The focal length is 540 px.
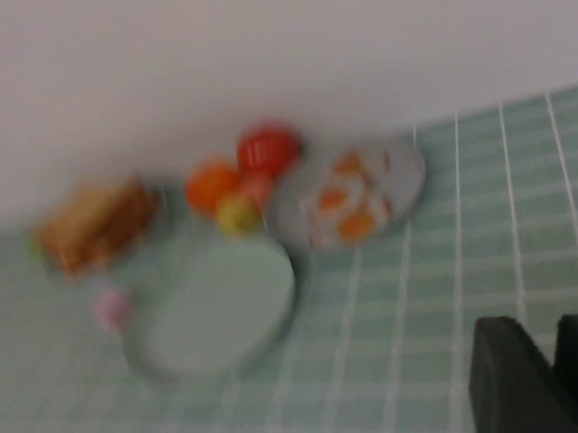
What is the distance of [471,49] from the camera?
0.56m

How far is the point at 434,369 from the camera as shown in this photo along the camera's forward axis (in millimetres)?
404

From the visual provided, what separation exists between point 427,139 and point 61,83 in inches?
17.83

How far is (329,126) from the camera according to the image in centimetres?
67.1

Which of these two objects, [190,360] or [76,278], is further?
[76,278]

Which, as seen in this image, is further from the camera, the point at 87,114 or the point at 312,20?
the point at 87,114

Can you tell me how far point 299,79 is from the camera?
62.6 cm

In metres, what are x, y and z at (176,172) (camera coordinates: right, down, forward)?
(-0.161, -0.063, 0.794)

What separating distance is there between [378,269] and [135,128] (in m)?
0.41

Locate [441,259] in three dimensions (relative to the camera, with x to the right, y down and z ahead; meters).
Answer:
(0.134, 0.038, 0.475)

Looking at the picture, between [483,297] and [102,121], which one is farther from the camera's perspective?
[102,121]

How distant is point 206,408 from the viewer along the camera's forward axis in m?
0.47

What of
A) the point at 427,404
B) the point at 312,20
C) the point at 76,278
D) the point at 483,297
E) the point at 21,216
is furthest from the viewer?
the point at 21,216

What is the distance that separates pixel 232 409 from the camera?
1.495 feet

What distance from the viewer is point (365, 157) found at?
2.036ft

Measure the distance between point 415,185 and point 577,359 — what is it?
18.08 inches

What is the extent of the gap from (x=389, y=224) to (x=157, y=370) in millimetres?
260

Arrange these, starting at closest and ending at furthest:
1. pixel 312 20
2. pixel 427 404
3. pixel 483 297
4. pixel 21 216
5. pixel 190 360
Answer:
pixel 427 404 < pixel 483 297 < pixel 190 360 < pixel 312 20 < pixel 21 216

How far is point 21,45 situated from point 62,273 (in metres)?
0.28

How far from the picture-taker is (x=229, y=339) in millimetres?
511

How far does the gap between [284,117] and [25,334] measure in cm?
40.3

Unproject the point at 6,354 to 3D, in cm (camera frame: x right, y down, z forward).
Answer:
(-32.7, 16.1, 65.1)

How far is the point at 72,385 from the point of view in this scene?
561 millimetres
